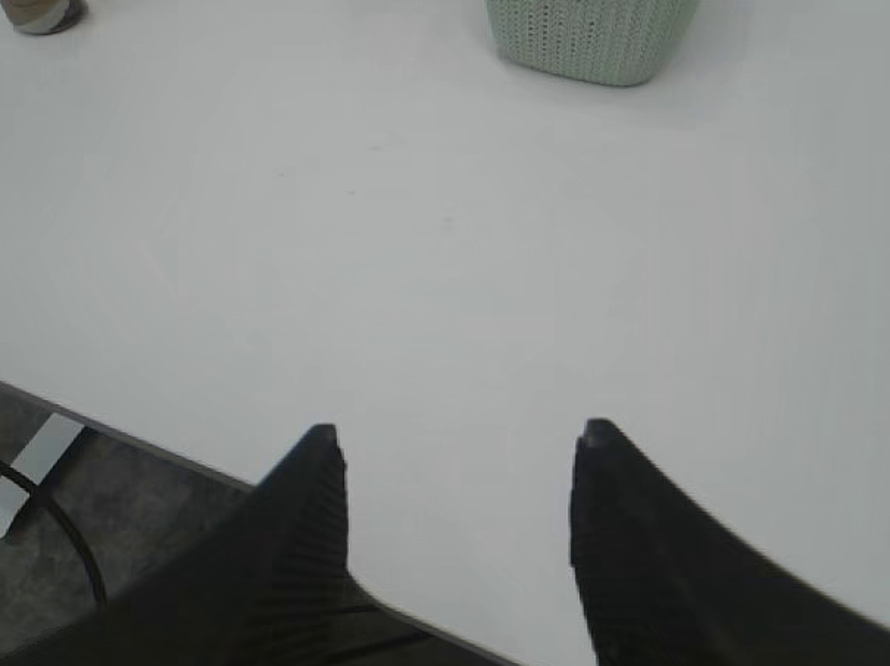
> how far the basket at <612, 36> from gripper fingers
41.7 cm, roughly.
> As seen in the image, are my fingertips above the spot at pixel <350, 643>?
Yes.
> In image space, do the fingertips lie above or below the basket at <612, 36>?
The fingertips appear below the basket at <612, 36> in the picture.
